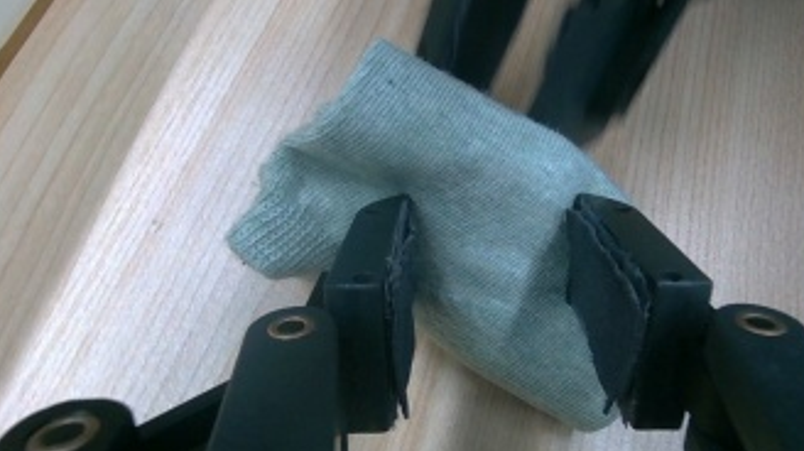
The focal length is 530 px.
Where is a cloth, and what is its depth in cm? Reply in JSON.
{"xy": [413, 136], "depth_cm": 8.6}
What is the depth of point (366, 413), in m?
0.078
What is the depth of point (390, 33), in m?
0.152
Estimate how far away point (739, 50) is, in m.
0.154
